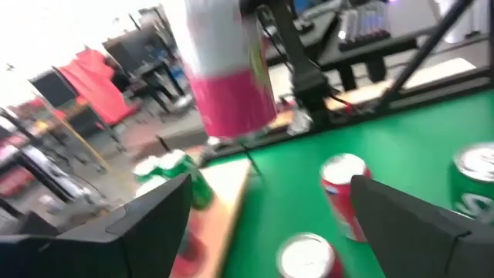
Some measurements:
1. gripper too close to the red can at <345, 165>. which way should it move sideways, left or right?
Left
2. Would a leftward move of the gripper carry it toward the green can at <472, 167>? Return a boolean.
False
